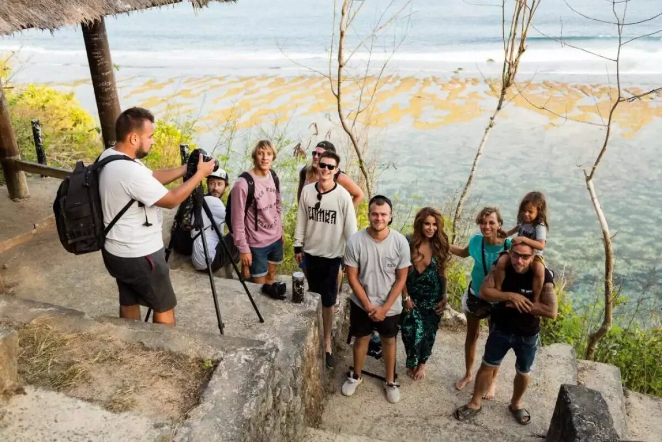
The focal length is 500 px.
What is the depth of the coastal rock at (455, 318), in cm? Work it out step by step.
Edges: (440, 321), (466, 321)
True size ≈ 26.5 cm
Size in pixels = 466 − 440 = 26 px
Distance = focal length × true size / size in pixels = 500 × 26.5 / 26 = 509.6 cm
